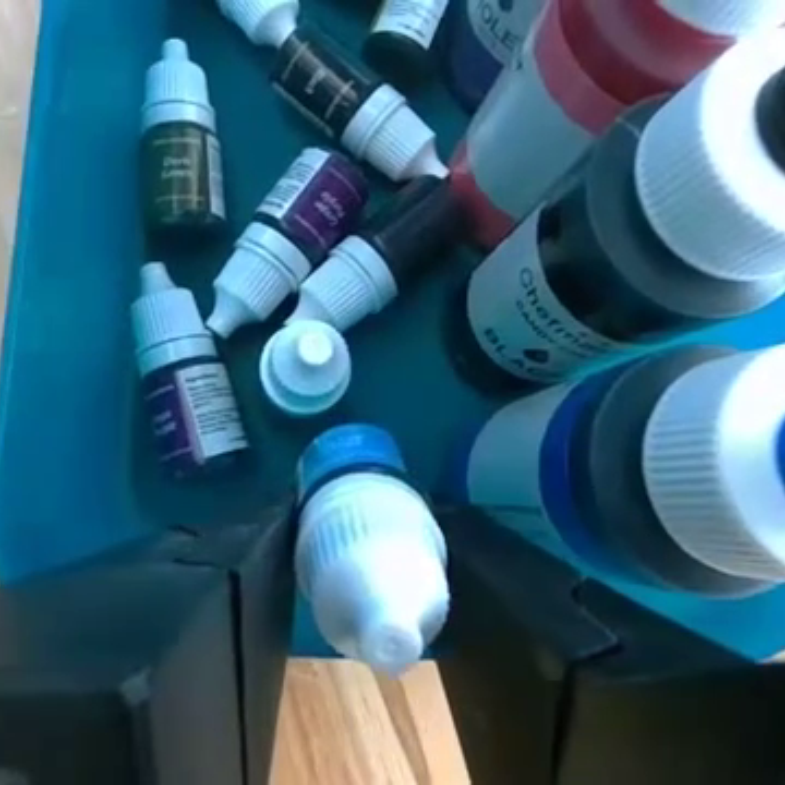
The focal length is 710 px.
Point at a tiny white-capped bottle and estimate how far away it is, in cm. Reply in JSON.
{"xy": [373, 552], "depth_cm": 8.0}
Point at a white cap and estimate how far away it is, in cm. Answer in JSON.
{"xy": [306, 358], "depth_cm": 13.0}
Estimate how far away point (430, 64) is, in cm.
16.8
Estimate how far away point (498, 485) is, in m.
0.125
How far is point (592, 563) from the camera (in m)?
0.102
